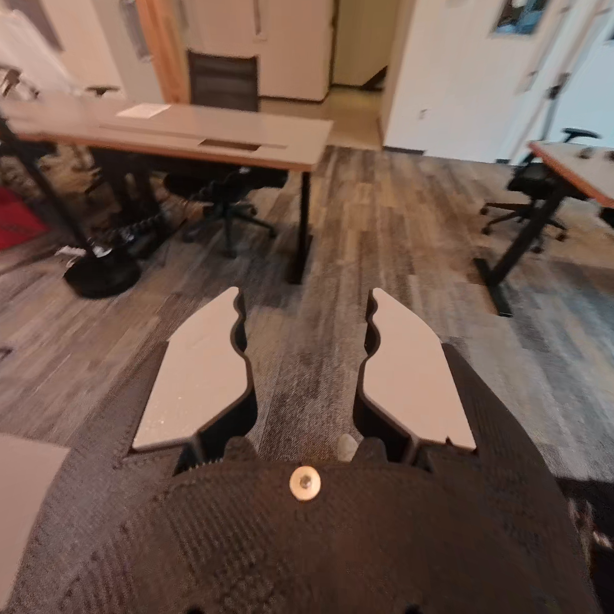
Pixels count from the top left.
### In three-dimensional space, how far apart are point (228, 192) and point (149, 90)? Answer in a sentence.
That's roughly 4.15 meters.

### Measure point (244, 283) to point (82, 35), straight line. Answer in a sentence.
My estimate is 4.27 meters.

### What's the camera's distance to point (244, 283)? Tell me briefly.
Approximately 1.64 meters.

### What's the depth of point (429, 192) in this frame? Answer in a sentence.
Point (429, 192) sits about 2.73 meters away.

